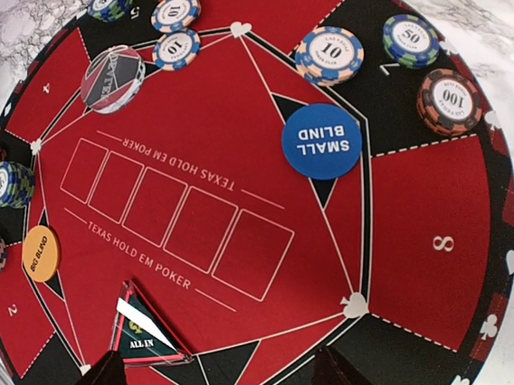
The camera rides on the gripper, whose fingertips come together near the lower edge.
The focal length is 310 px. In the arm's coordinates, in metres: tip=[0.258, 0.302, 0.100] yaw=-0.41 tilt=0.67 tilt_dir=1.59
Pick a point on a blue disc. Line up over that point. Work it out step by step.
Blue disc: pixel (321, 135)
Where the gripper would land: (265, 317)
Offset right in the picture ≈ 0.038 m
Offset up in the picture ≈ 0.107 m
Picture right, in the arm's axes = (cos(yaw), sin(yaw)) = (cos(-0.41), sin(-0.41)) = (0.917, -0.399)
Picture up, in the arm's axes = (-sin(yaw), cos(yaw)) = (0.399, 0.917)
Move = offset right × picture right + offset up × picture up = 0.038 × (0.917, -0.399) + 0.107 × (0.399, 0.917) = (0.078, 0.083) m
New position = tip + move = (0.258, 0.302) + (0.078, 0.083) = (0.336, 0.385) m
Length of the move = √(0.078² + 0.083²) = 0.114 m
Already lined up (within 0.02 m)? 0.114 ≥ 0.02, so no
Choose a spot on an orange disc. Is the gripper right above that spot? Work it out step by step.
Orange disc: pixel (40, 245)
Where the gripper would land: (265, 317)
Offset right in the picture ≈ -0.187 m
Offset up in the picture ≈ 0.043 m
Picture right, in the arm's axes = (cos(yaw), sin(yaw)) = (cos(-0.41), sin(-0.41)) = (0.917, -0.399)
Picture up, in the arm's axes = (-sin(yaw), cos(yaw)) = (0.399, 0.917)
Move = offset right × picture right + offset up × picture up = -0.187 × (0.917, -0.399) + 0.043 × (0.399, 0.917) = (-0.154, 0.114) m
New position = tip + move = (0.258, 0.302) + (-0.154, 0.114) = (0.104, 0.416) m
Length of the move = √((-0.154)² + 0.114²) = 0.192 m
Lined up (within 0.02 m)? 0.192 ≥ 0.02, so no
